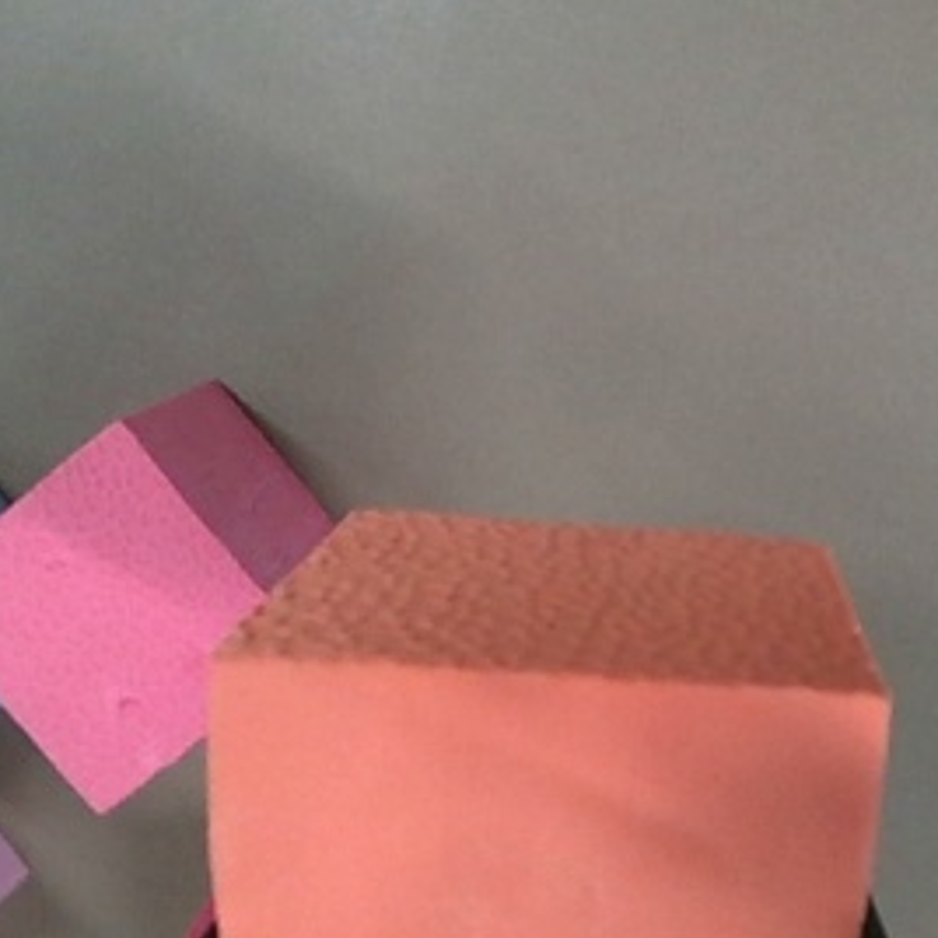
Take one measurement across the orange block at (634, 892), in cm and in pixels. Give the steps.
Real size ≈ 5.7 cm
Opposite edges: (215, 892), (866, 892)
Apparent size = 866 - 215 = 651 px
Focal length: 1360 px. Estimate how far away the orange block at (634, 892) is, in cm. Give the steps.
Distance from the camera = focal length * real size / apparent size = 1360 * 5.7 / 651 = 11.9 cm
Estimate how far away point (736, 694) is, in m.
0.11
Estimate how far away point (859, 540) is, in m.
0.32
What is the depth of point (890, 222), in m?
0.31
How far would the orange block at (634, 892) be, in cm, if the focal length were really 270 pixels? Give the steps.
Distance from the camera = focal length * real size / apparent size = 270 * 5.7 / 651 = 2.4 cm
